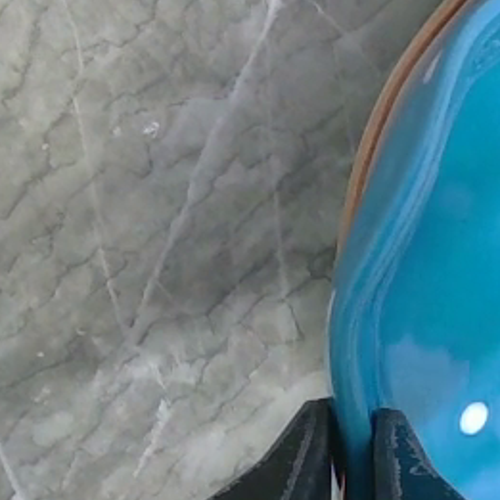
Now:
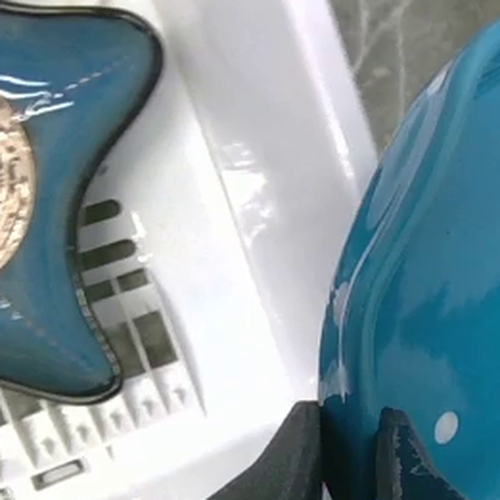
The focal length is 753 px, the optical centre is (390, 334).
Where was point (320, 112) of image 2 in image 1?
out of view
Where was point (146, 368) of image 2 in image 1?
out of view
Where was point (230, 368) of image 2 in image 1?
out of view
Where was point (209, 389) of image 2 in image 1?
out of view
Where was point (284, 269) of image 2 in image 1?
out of view
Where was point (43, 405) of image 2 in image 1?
out of view
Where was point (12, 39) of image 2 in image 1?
out of view
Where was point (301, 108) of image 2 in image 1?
out of view
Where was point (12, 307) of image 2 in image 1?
out of view
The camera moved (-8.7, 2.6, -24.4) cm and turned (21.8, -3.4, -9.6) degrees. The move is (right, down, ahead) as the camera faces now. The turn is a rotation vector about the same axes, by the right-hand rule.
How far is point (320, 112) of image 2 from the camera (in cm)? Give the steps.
Match in image 1: out of view, so can't triangulate
Estimated depth ≈ 21.5 cm
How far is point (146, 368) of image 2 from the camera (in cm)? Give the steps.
Match in image 1: out of view, so can't triangulate
Estimated depth ≈ 33.5 cm
